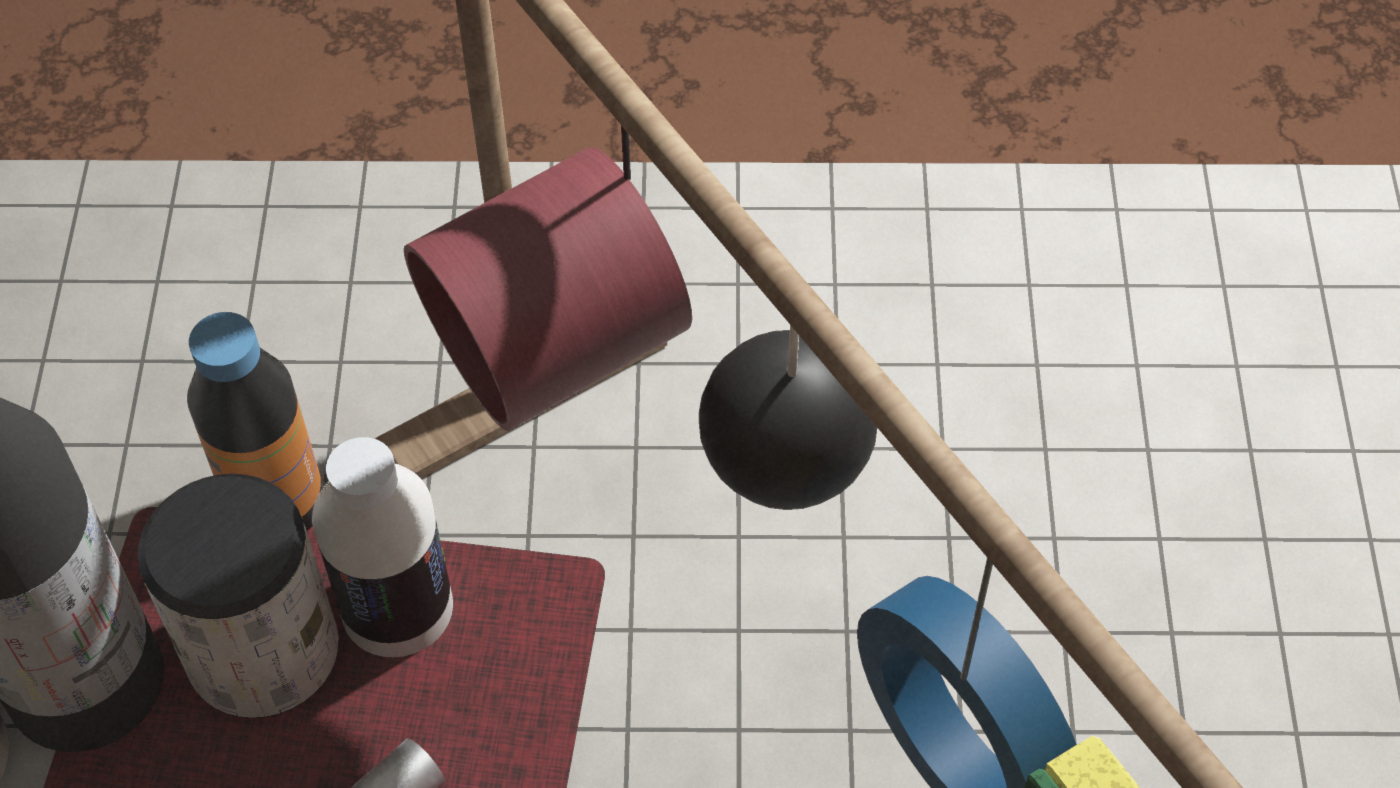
What's the distance to the ball at (782, 426) from the camera position? Answer: 74.7 cm.
Which is at less depth: the surface at (293, 441) or the mug at (550, 286)? Answer: The mug at (550, 286).
How distant is the mug at (550, 286) from the can at (240, 594)? Answer: 23.3 cm.
Work out how far the ball at (782, 426) is from the surface at (537, 666). Answer: 31.7 cm.
How far does the surface at (1092, 622) sit from the surface at (293, 441)? Answer: 48.3 cm.
